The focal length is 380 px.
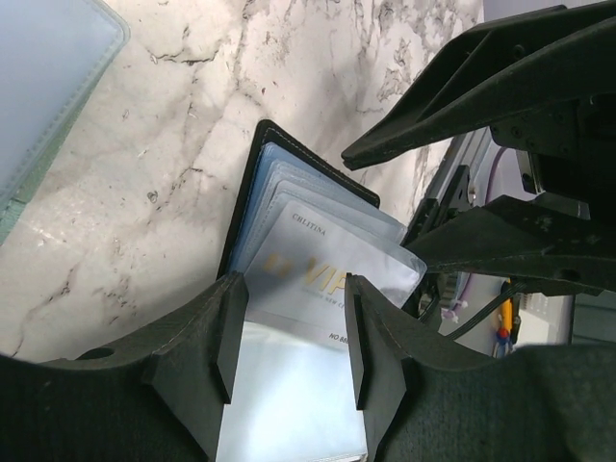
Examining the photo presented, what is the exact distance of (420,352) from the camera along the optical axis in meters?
0.075

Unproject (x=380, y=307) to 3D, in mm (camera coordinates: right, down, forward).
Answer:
(20, 21, 108)

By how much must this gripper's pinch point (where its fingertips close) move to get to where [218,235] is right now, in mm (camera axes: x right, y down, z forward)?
(-31, -19, 4)

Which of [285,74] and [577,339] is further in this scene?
[577,339]

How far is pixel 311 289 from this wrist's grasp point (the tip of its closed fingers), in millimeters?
24

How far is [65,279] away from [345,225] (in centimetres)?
10.7

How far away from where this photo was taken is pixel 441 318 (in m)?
0.420

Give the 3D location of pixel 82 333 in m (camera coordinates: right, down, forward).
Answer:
(-0.069, 0.030, 0.113)

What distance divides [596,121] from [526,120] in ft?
0.091

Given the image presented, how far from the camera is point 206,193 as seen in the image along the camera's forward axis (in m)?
0.146

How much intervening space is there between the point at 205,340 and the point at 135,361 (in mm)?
36

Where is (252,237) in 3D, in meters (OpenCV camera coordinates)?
(-0.024, 0.001, 0.152)

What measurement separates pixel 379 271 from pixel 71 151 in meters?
0.134

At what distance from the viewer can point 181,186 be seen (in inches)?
5.40

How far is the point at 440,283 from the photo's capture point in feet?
1.244

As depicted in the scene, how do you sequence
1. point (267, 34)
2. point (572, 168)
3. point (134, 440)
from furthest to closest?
point (572, 168) → point (267, 34) → point (134, 440)

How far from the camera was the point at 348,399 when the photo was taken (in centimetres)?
21.6

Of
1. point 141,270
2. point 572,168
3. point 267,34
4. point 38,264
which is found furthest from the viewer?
point 572,168

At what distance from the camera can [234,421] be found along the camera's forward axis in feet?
0.533

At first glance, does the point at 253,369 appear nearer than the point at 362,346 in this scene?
No

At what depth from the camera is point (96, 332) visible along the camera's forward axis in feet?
0.383

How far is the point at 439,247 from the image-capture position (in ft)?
0.643

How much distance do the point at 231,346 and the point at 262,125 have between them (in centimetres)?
9.3

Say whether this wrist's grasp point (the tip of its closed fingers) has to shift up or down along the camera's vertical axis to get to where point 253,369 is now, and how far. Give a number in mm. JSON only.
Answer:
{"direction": "down", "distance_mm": 41}

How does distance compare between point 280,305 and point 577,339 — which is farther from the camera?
point 577,339

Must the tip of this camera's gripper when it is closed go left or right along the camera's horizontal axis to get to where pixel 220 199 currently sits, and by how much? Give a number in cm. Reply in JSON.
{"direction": "left", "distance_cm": 3.0}

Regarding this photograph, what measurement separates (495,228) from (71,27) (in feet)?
0.608
